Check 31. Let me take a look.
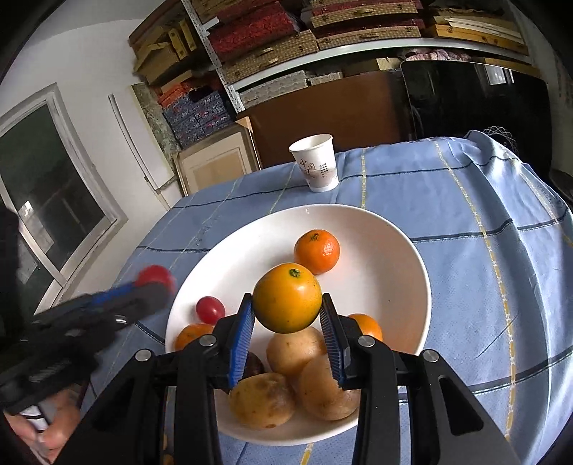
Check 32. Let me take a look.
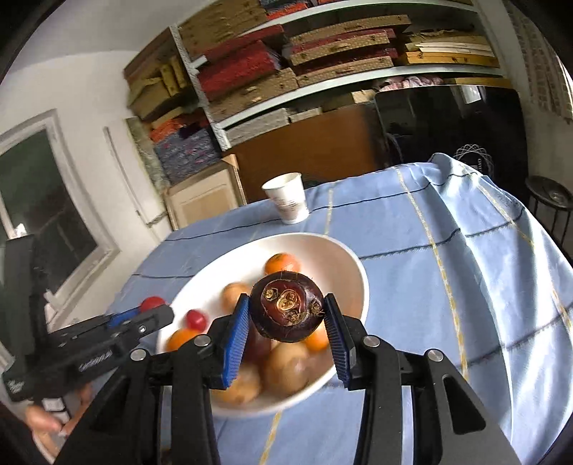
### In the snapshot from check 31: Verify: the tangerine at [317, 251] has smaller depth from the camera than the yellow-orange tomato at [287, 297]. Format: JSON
{"answer": false}

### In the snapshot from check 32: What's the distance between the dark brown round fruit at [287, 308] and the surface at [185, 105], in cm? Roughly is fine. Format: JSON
{"answer_cm": 183}

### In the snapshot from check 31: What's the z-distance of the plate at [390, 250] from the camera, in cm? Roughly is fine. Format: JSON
{"answer_cm": 19}

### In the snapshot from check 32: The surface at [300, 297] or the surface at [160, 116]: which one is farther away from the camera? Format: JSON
{"answer": "surface at [160, 116]"}

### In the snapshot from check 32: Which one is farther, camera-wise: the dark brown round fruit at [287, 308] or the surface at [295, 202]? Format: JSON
{"answer": "surface at [295, 202]"}

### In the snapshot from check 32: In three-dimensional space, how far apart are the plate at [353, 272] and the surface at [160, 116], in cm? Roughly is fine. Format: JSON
{"answer_cm": 184}

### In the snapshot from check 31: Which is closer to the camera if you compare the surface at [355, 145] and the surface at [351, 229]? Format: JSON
{"answer": "surface at [351, 229]"}

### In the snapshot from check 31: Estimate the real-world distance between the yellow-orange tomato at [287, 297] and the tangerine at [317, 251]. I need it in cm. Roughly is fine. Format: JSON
{"answer_cm": 11}

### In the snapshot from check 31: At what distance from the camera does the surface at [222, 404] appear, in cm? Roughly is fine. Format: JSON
{"answer_cm": 14}

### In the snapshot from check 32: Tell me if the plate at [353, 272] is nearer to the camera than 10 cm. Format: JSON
{"answer": false}

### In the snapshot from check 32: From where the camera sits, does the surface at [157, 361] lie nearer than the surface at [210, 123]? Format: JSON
{"answer": true}

